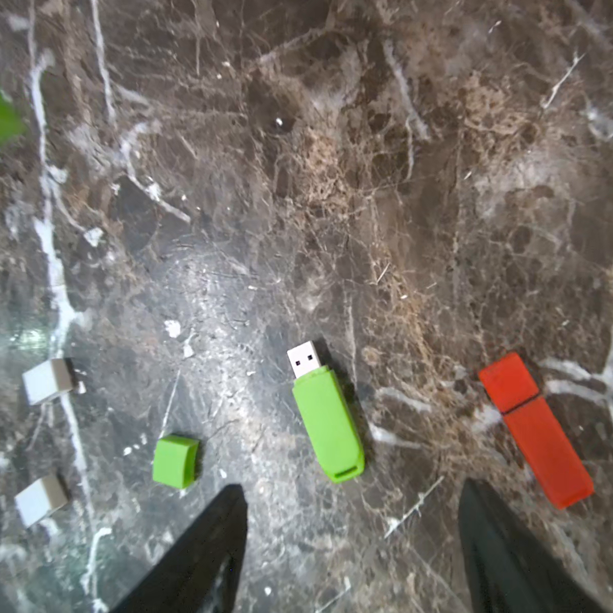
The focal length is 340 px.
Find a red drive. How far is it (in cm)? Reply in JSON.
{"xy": [552, 458], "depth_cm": 13.1}
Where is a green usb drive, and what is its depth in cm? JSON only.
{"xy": [327, 420], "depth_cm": 14.3}
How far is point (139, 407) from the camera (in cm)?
16.7
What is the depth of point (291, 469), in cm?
15.4
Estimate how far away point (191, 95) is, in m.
0.170
